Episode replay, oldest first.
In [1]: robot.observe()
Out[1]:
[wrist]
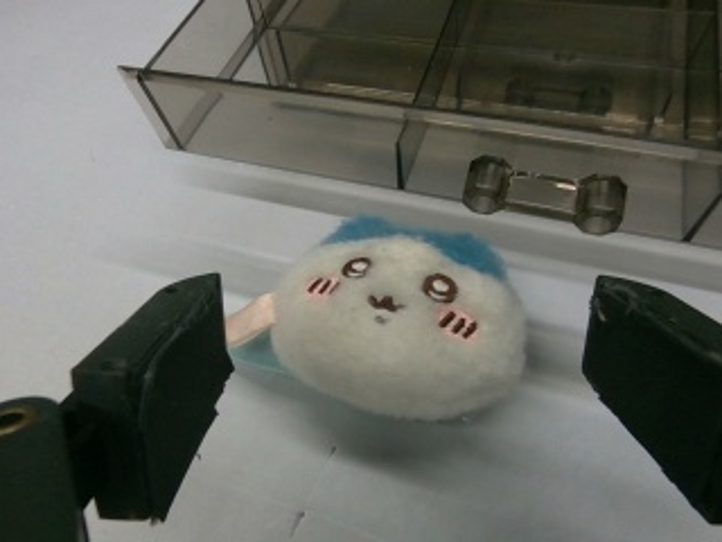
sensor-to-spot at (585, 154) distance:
10.4 cm
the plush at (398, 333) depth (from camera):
11.0 cm
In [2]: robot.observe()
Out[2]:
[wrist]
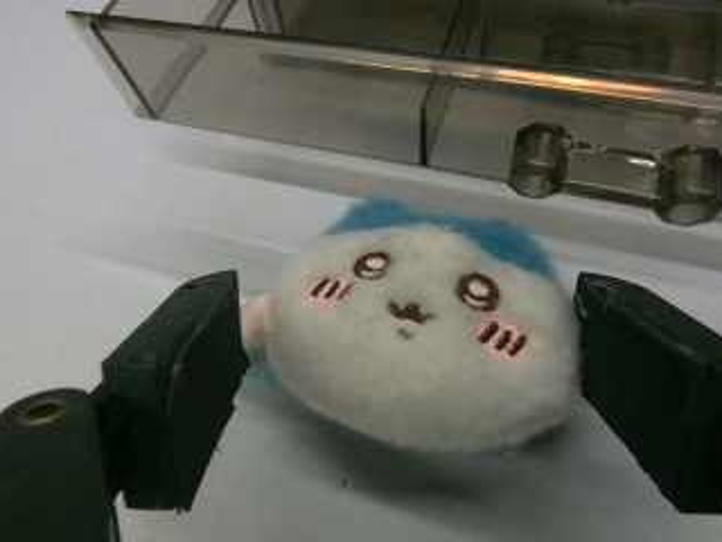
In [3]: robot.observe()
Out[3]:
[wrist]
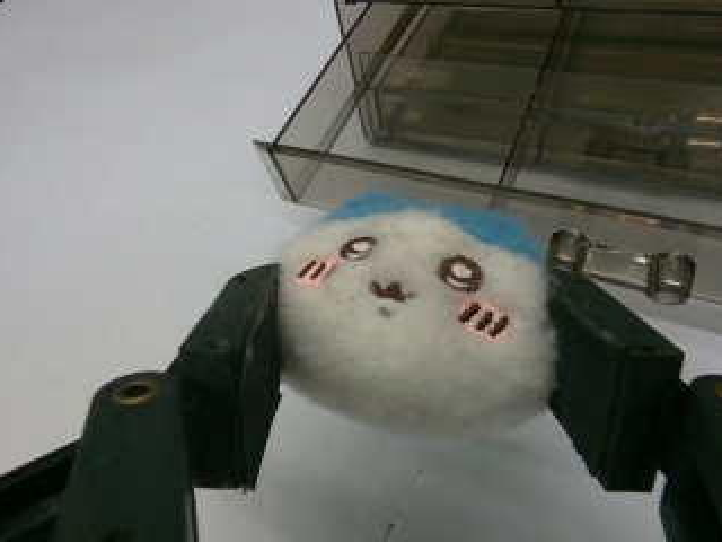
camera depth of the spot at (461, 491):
14.5 cm
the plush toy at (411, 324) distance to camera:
8.5 cm
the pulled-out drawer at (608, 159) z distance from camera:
18.0 cm
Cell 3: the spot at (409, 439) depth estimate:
15.7 cm
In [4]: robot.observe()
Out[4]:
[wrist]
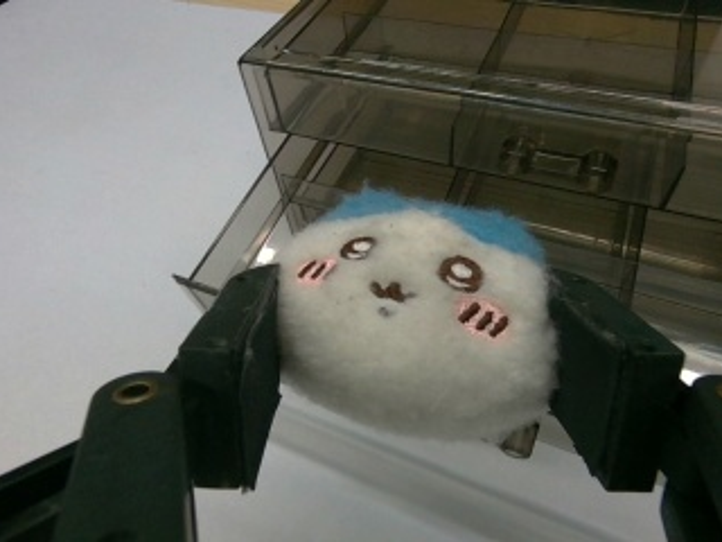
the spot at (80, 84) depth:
38.6 cm
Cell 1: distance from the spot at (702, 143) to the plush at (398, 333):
7.2 cm
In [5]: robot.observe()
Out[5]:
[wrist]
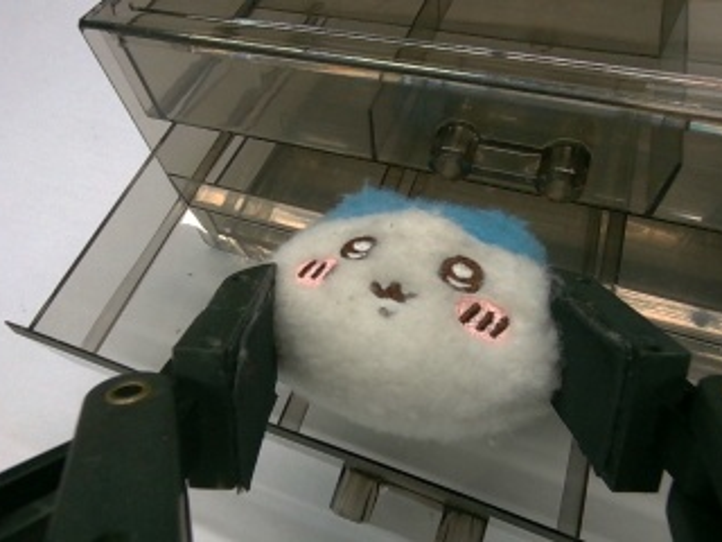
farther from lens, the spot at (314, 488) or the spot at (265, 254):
the spot at (265, 254)
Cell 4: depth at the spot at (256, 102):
19.3 cm
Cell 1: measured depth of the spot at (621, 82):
15.5 cm
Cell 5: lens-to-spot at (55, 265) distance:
22.0 cm
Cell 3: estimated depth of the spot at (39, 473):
6.3 cm
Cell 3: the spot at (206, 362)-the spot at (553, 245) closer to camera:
the spot at (206, 362)
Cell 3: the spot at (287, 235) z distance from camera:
21.8 cm
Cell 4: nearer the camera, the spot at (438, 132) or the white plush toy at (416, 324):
the white plush toy at (416, 324)
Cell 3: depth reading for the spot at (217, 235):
22.8 cm
